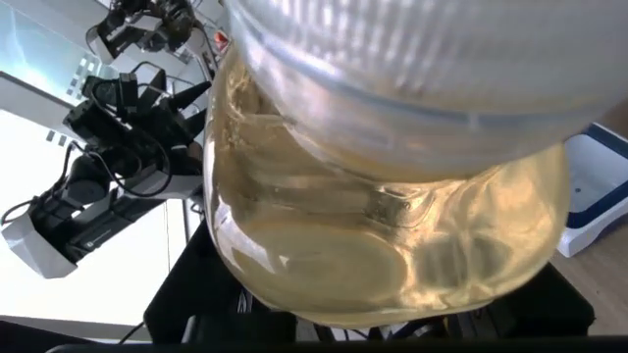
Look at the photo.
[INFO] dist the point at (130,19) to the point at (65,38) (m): 2.17
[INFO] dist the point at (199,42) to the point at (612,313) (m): 1.85
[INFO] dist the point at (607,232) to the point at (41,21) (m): 3.77
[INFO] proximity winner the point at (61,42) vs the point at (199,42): point at (199,42)
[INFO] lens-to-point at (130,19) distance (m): 1.33
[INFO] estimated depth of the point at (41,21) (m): 2.69
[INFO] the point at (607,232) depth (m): 0.33
